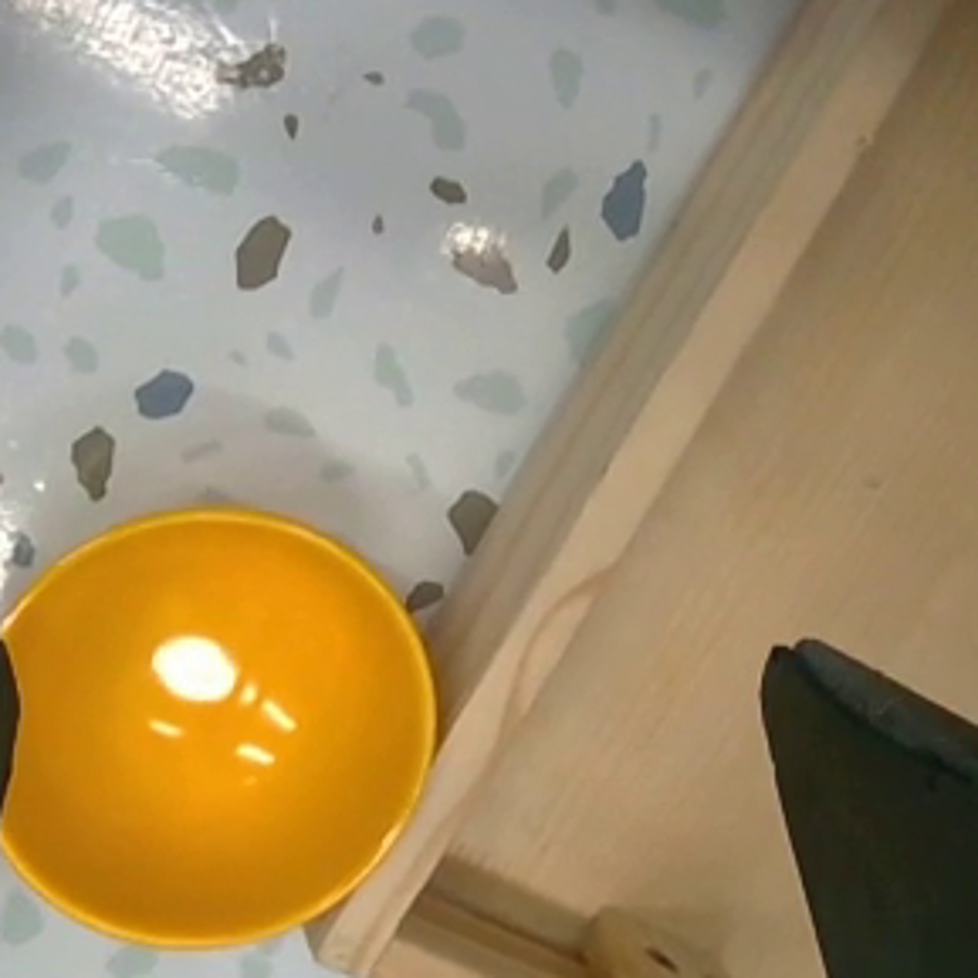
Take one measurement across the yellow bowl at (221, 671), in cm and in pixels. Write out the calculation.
True size ≈ 10.9 cm
Edges: (215, 943), (222, 510)
Size in pixels = √((222 - 215)² + (943 - 510)²) = 433 px
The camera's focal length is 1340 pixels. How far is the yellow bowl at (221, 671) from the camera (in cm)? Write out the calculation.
Distance = focal length × true size / size in pixels = 1340 × 10.9 / 433 = 33.7 cm
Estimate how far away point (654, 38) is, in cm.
36.3
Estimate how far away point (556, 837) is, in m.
0.402
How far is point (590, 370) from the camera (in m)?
0.371
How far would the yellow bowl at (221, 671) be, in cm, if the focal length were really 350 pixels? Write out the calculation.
Distance = focal length × true size / size in pixels = 350 × 10.9 / 433 = 8.8 cm
